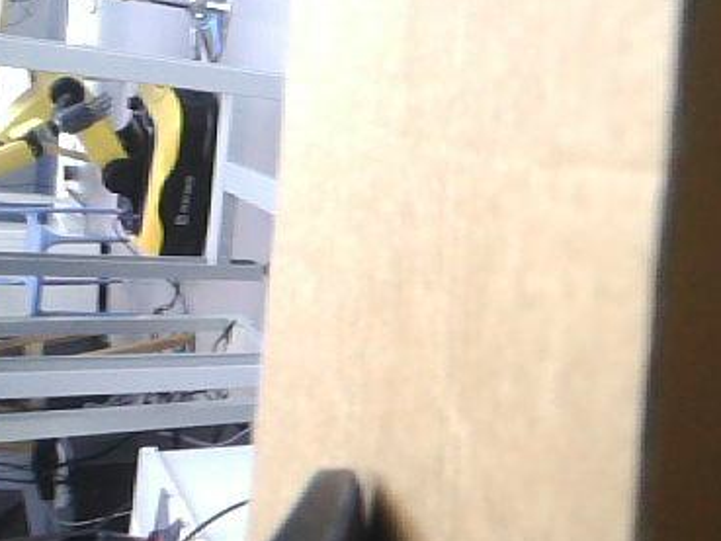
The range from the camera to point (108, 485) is 276.9 cm.
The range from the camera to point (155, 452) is 211.7 cm.
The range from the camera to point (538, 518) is 7.7 cm.
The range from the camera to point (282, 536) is 9.8 cm.
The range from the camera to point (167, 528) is 187.5 cm.
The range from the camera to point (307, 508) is 10.5 cm.
